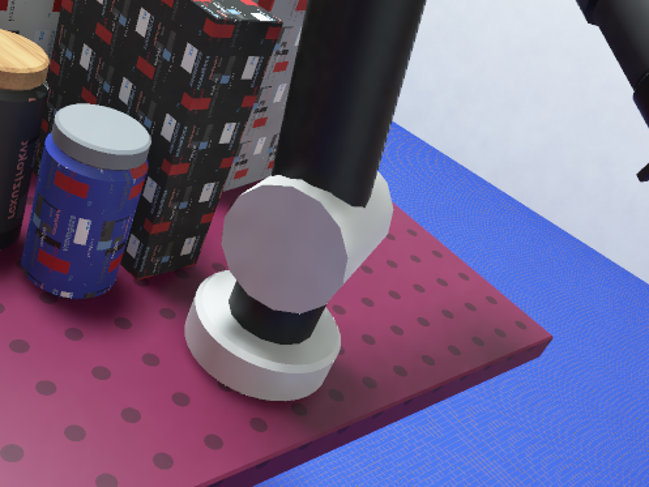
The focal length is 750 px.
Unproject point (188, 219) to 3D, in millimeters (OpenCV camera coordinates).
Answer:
(-103, -18, 561)

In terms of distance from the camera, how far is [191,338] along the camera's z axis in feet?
1.68

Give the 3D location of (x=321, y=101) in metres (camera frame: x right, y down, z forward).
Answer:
(-0.002, -0.080, 0.427)

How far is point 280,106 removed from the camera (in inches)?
28.22

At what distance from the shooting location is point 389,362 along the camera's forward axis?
0.60 metres

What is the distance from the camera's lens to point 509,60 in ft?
9.00

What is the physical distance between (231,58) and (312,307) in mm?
171

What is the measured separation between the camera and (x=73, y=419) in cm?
42.9

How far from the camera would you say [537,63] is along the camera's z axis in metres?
2.69

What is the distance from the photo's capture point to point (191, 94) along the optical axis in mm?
485

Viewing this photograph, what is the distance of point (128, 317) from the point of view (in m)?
0.52

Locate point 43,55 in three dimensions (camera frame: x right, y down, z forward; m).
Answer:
(-0.181, -0.121, 0.478)

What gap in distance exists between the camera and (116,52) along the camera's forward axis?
20.63 inches
